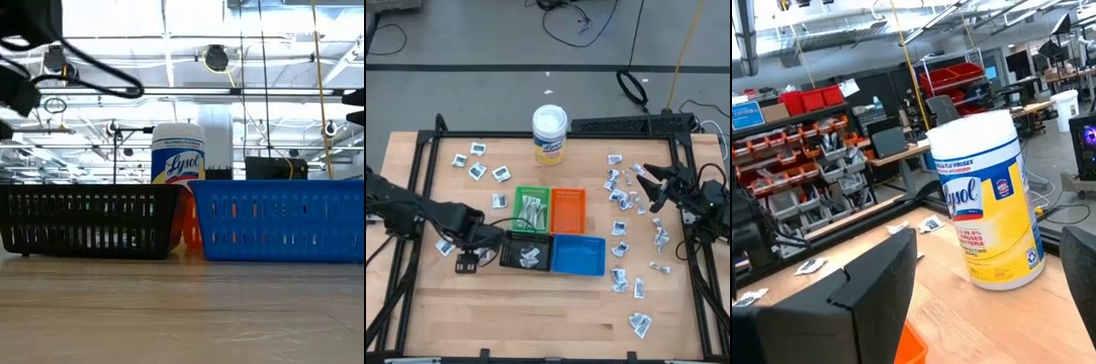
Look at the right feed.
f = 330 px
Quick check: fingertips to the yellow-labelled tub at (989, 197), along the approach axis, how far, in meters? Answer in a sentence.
To be level with the yellow-labelled tub at (989, 197), the gripper must still advance 0.242m.

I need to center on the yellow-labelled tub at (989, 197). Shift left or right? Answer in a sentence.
To grasp the yellow-labelled tub at (989, 197), the jaws have to slide right.

